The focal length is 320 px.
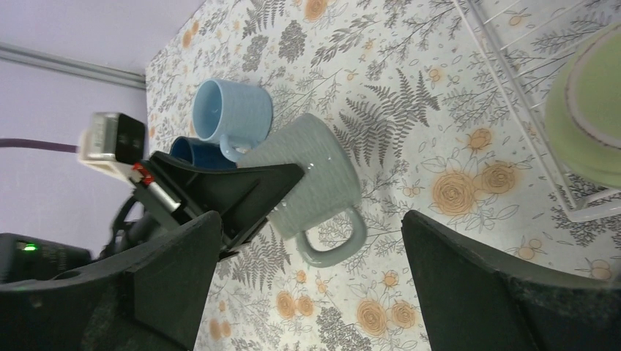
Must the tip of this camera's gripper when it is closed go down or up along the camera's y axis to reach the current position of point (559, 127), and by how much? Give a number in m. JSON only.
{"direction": "up", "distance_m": 0.043}

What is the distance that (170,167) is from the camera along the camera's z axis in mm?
250

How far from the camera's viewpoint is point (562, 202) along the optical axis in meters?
0.249

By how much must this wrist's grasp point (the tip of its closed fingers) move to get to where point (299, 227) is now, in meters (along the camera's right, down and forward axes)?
(-0.011, 0.024, 0.124)

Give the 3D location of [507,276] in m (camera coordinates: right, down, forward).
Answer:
(0.044, 0.022, 0.072)

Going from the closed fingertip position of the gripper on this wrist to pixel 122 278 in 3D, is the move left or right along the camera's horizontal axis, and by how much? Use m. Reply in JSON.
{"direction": "left", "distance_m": 0.044}

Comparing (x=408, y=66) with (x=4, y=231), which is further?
(x=4, y=231)

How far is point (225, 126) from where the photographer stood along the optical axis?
1.451 feet

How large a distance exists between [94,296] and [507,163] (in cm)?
30.5

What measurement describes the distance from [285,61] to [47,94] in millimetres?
633

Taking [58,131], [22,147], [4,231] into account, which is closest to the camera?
[4,231]

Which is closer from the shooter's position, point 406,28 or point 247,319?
point 406,28

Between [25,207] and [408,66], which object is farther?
[25,207]

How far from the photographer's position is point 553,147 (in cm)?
16.5

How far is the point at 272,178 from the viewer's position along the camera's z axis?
0.256 m

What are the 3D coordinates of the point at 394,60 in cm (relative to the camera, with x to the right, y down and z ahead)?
(9.1, -13.3, 35.4)

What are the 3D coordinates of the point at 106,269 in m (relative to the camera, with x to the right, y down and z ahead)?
(-0.053, 0.023, 0.080)

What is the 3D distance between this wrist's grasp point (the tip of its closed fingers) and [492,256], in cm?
7.9

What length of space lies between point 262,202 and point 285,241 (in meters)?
0.225

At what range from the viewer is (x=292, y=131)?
0.268m

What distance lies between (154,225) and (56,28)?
68.9 cm

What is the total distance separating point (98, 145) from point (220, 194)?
0.105m

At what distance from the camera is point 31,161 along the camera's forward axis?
685 millimetres

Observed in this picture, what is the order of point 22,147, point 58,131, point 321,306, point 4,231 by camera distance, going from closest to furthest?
point 321,306 < point 4,231 < point 22,147 < point 58,131

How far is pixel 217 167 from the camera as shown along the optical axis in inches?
20.28

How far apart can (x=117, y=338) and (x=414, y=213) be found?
0.370 ft

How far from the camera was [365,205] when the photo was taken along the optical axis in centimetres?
37.5
